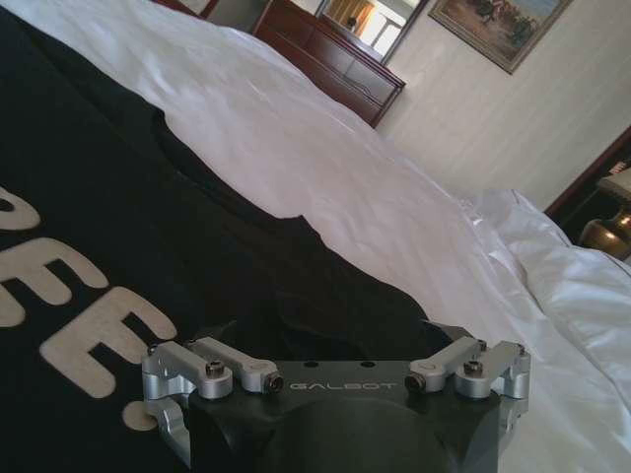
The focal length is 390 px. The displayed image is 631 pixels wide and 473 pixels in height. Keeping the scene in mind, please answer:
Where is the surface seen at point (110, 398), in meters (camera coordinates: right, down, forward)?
(-0.074, 0.059, 0.142)

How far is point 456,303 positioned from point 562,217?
10.590 ft

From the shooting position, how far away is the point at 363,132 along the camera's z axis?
109.4cm

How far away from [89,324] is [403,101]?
3.35 m

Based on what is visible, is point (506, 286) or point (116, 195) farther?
point (506, 286)

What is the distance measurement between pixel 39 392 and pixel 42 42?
0.32 meters

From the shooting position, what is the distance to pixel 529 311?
59.7 centimetres

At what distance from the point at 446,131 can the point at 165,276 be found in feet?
10.93

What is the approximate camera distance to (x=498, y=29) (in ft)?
9.42

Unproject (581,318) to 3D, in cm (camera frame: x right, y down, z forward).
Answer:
(42.4, 12.4, 60.5)

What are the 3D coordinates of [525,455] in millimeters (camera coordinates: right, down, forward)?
(139, 141, 251)

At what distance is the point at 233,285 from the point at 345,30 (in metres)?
3.31

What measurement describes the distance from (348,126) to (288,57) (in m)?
2.16

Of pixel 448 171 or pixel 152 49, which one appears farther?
pixel 448 171

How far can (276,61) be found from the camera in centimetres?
125.0

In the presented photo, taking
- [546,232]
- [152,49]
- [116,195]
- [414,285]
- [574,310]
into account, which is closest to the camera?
[116,195]

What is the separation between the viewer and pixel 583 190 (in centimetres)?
299.5

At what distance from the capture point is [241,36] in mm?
1240

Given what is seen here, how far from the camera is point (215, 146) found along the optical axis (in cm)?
39.0

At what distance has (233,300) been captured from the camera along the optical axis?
229 millimetres

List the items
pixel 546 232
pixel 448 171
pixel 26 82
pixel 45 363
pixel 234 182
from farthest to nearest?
pixel 448 171 → pixel 546 232 → pixel 234 182 → pixel 26 82 → pixel 45 363

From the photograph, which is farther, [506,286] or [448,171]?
[448,171]

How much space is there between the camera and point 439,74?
3.06 metres
